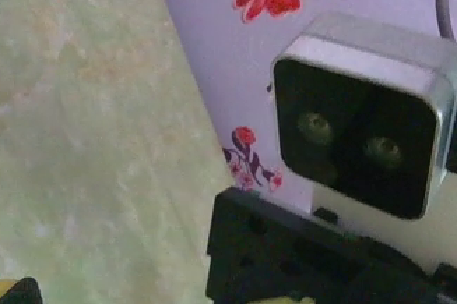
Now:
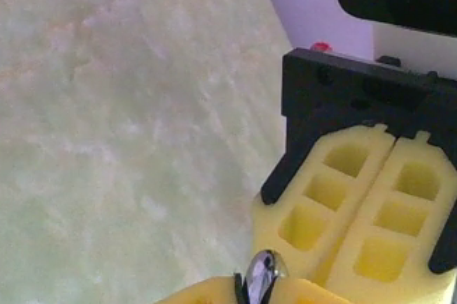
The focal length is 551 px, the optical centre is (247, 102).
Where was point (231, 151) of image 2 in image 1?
[146, 248]
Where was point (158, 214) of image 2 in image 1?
out of view
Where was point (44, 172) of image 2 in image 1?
out of view
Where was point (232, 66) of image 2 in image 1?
[153, 153]
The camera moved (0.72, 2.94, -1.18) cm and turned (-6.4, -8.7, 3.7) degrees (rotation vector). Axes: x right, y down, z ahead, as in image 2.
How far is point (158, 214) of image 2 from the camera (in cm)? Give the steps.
Match in image 1: out of view, so can't triangulate
Depth ≈ 36.4 cm
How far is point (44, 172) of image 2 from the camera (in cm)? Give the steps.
Match in image 1: out of view, so can't triangulate
Depth ≈ 29.6 cm
